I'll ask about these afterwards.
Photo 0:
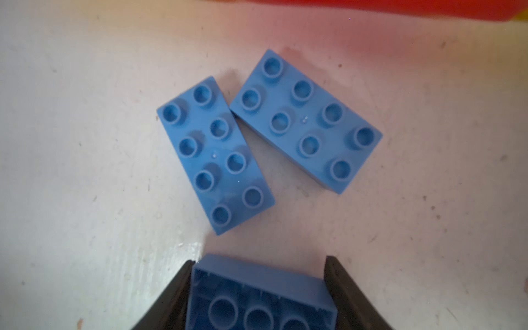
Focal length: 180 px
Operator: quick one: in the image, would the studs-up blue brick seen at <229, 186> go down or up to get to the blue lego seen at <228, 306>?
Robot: down
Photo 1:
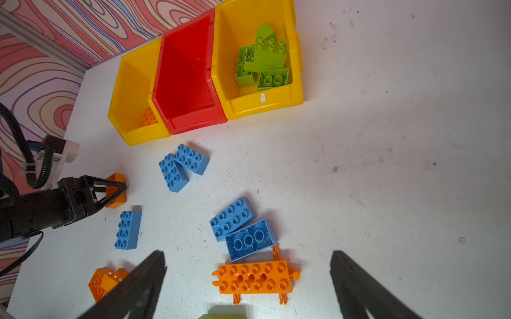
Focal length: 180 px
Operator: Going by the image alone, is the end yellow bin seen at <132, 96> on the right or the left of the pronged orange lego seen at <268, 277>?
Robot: left
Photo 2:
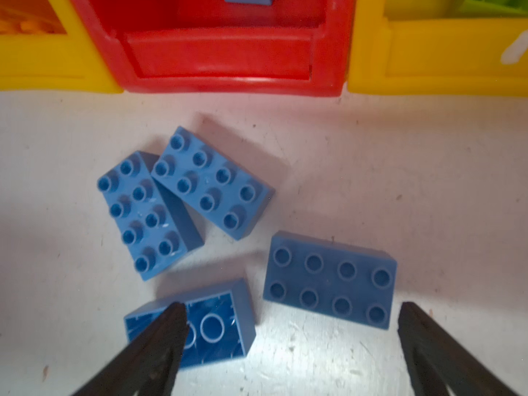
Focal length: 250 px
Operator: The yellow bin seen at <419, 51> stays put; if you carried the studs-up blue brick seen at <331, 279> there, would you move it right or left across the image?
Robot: right
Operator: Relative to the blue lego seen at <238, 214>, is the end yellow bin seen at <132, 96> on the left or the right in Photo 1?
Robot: left
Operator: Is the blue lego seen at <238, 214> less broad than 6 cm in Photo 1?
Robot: yes
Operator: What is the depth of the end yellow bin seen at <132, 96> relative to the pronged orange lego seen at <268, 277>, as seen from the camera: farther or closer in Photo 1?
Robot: farther
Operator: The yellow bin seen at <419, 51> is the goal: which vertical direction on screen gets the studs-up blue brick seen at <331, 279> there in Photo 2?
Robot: up
